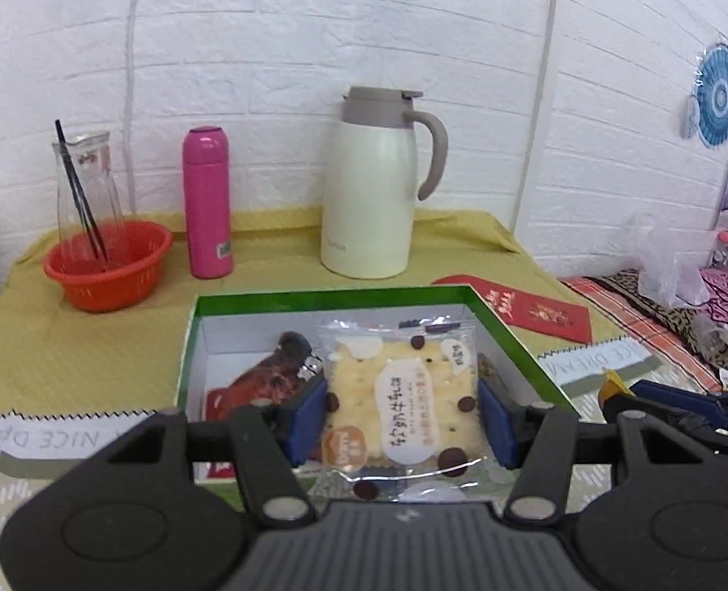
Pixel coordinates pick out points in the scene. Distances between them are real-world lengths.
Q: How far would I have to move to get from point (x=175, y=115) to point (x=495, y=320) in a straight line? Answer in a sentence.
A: A string stretched from point (x=175, y=115) to point (x=495, y=320) would measure 0.500 m.
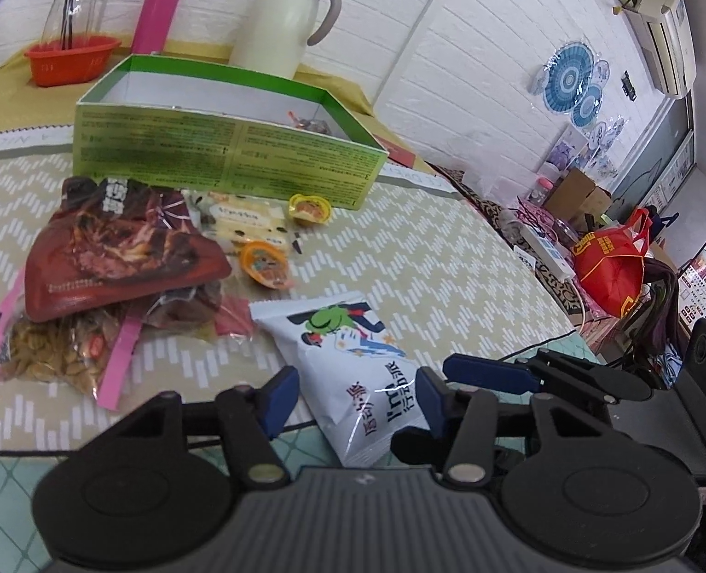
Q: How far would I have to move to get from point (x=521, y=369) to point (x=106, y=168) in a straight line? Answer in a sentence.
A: A string stretched from point (x=521, y=369) to point (x=106, y=168) would measure 0.328 m.
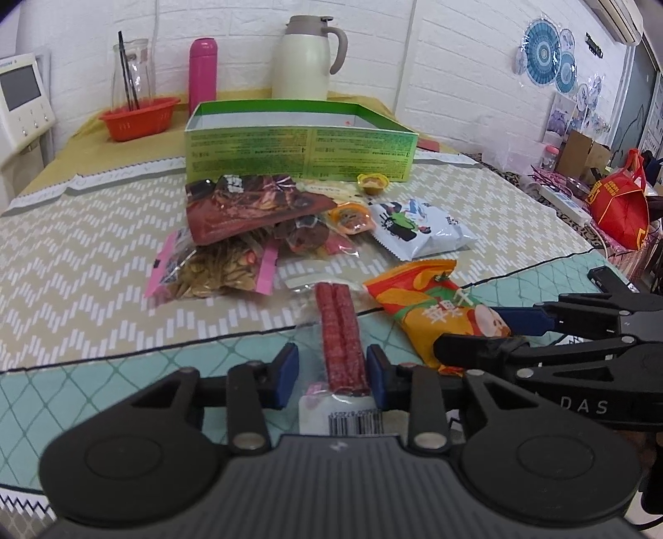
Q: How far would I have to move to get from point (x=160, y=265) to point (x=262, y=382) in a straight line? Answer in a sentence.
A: A string stretched from point (x=160, y=265) to point (x=262, y=382) would measure 0.137 m.
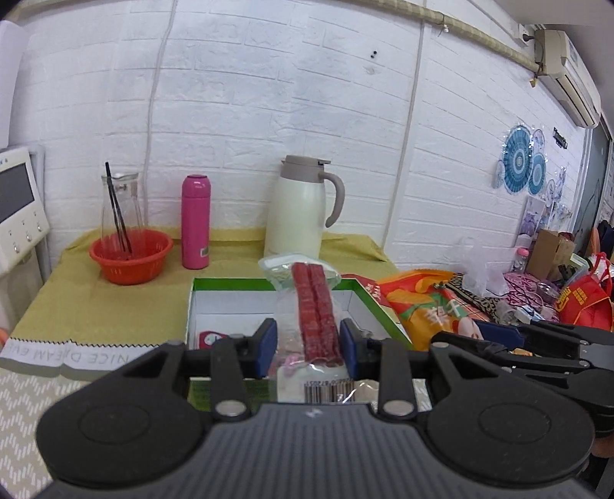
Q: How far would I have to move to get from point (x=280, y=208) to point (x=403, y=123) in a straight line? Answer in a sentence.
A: A string stretched from point (x=280, y=208) to point (x=403, y=123) would measure 0.446 m.
